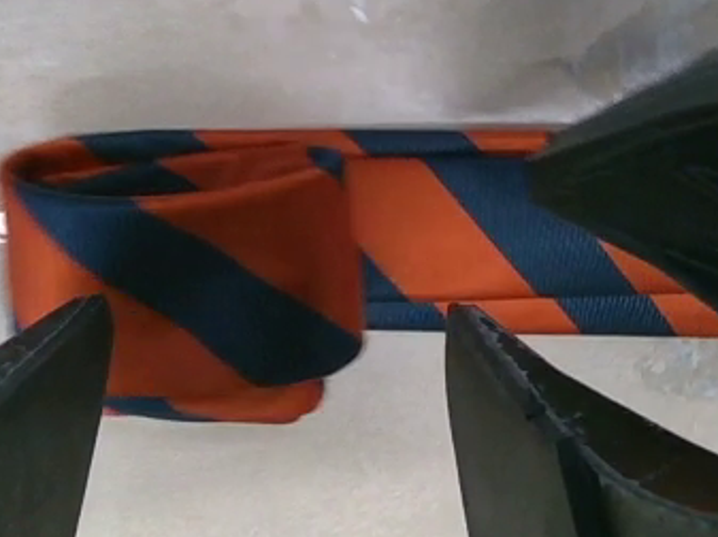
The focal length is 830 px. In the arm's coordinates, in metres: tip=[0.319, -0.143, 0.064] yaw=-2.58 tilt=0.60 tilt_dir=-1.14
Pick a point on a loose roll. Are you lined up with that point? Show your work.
Loose roll: pixel (184, 271)
Where the gripper would land if it went straight down: (272, 299)
Offset right in the image ≈ -0.016 m
Offset up in the image ≈ 0.007 m
Image right, in the arm's axes = (cos(yaw), sin(yaw)) = (cos(-2.58), sin(-2.58)) = (-0.846, -0.533)
Image up, in the arm's axes = (-sin(yaw), cos(yaw)) = (0.533, -0.846)
Move = offset right · image right + offset up · image up = -0.016 · (-0.846, -0.533) + 0.007 · (0.533, -0.846) = (0.017, 0.003) m
Target = tip + move = (0.319, -0.143) + (0.017, 0.003) = (0.336, -0.140) m
Distance to move = √(0.017² + 0.003²) = 0.017 m
Lined up (within 0.02 m)? 0.017 < 0.02, so yes
